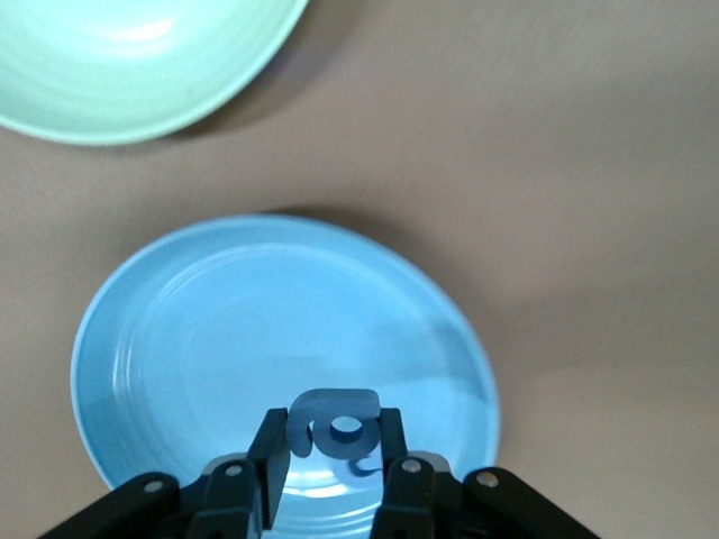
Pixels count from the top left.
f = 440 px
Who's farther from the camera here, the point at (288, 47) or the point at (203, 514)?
the point at (288, 47)
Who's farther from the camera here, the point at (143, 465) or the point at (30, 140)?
the point at (143, 465)
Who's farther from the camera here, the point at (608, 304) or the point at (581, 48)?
the point at (608, 304)
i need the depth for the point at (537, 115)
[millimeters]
181 mm
